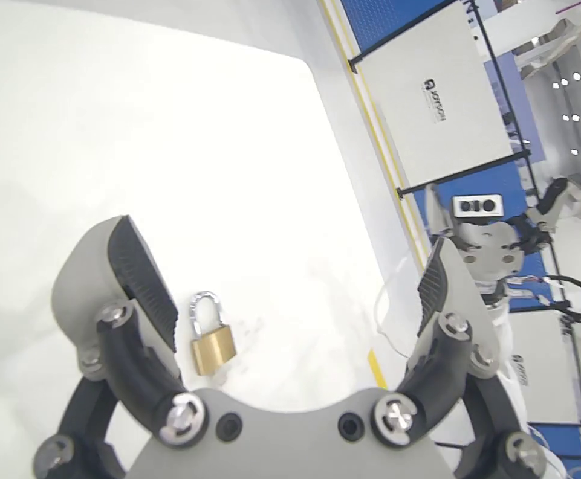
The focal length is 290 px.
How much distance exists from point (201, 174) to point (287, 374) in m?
0.27

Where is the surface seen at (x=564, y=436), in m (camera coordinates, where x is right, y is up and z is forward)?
(2.921, -2.119, 2.819)

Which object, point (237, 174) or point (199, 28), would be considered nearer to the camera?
point (237, 174)

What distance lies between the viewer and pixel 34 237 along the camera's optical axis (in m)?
0.20

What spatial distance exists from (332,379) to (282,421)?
436 millimetres

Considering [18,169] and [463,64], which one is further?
[463,64]

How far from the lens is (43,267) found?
0.671 ft

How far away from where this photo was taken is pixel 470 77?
2176mm

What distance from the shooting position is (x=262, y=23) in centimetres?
170.7

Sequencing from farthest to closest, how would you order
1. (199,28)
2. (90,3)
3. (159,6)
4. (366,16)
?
(366,16) > (199,28) > (159,6) > (90,3)

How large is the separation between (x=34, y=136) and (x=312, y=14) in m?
2.78

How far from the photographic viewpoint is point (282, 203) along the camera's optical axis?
1.421ft

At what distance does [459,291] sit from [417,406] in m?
0.05

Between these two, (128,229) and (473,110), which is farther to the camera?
(473,110)

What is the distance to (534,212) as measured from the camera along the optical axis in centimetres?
28.7

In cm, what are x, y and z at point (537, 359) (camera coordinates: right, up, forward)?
(282.2, -137.8, 314.0)

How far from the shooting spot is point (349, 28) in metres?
2.59

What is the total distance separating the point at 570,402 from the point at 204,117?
469.1 cm

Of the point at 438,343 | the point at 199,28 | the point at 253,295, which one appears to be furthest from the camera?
the point at 199,28

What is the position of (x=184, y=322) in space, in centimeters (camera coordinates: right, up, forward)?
(-10.2, -8.0, 28.0)

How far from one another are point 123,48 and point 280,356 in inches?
15.29

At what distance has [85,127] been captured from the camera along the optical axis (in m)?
0.24

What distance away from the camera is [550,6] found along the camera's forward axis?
11.599 feet
